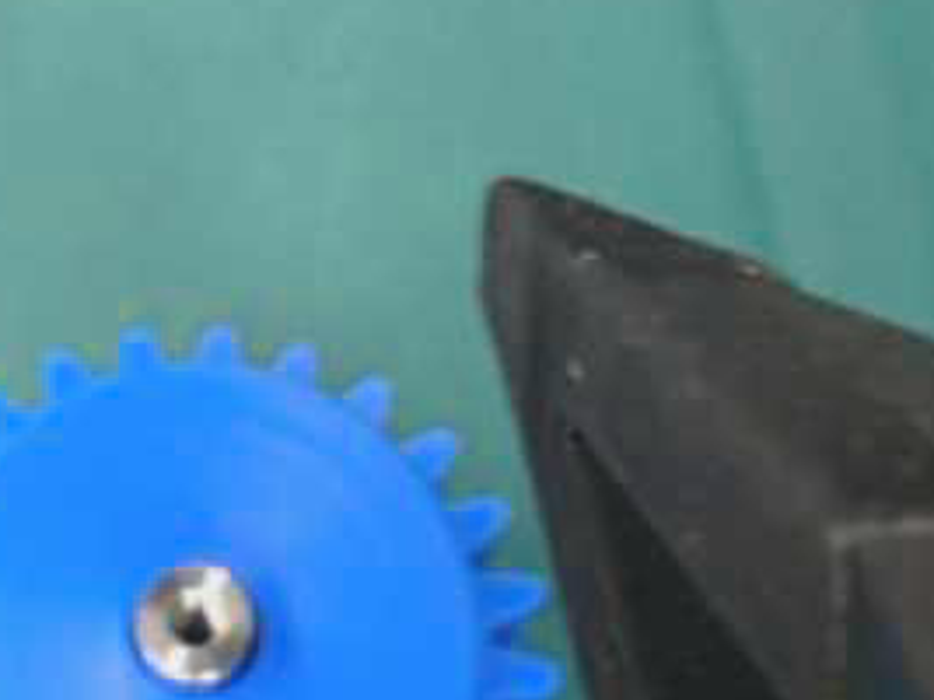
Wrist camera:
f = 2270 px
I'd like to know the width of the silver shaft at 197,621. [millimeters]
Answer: 12 mm.
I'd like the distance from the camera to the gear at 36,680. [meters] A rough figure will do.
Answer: 0.23 m.
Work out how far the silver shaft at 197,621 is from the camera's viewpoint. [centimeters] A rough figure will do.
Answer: 23 cm.
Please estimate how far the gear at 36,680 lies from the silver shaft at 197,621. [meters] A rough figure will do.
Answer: 0.02 m.
